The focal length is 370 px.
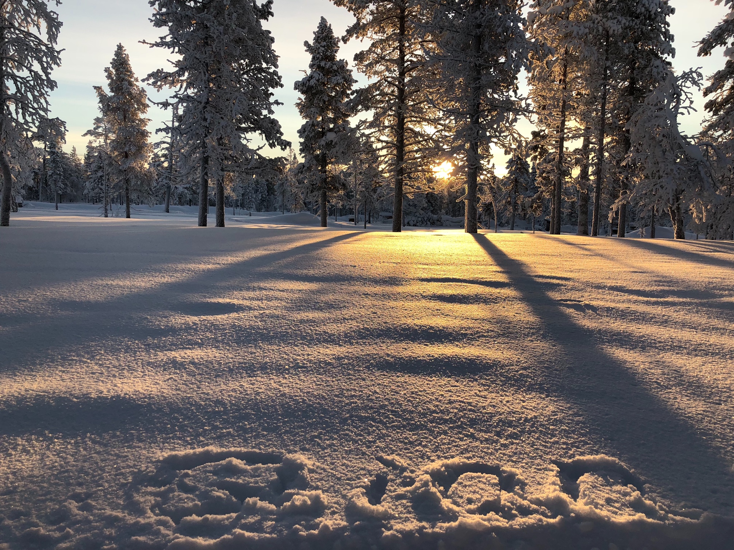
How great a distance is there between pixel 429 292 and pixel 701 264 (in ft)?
16.1

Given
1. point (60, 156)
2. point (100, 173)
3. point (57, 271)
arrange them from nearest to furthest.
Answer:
point (57, 271)
point (100, 173)
point (60, 156)

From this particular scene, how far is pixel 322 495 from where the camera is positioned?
4.34 feet

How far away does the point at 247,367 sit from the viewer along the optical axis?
89.7 inches

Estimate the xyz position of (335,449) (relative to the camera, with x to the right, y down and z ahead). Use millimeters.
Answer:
(-132, 728, 1560)

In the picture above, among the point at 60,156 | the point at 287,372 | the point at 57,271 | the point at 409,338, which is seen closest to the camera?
the point at 287,372

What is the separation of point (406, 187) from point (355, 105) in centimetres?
470

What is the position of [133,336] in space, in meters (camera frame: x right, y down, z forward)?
(-1.70, 0.45, 2.73)

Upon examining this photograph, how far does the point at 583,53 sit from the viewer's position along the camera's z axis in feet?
50.3

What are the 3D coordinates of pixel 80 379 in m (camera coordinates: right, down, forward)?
(-1.59, 0.58, 2.08)

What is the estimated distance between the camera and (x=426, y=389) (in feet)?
6.74

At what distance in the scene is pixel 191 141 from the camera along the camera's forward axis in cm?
1539

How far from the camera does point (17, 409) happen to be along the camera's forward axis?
5.89 feet

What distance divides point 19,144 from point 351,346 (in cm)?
1393

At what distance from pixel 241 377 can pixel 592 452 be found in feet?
5.80

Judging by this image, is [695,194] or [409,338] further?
[695,194]

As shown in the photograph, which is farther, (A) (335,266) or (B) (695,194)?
(B) (695,194)

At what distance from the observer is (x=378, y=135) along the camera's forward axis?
16.5 meters

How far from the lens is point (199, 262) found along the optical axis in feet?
18.0

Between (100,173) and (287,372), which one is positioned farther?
(100,173)

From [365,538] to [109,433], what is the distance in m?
1.22

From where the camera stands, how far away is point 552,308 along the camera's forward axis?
3518 mm

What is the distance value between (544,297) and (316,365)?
2.68 m
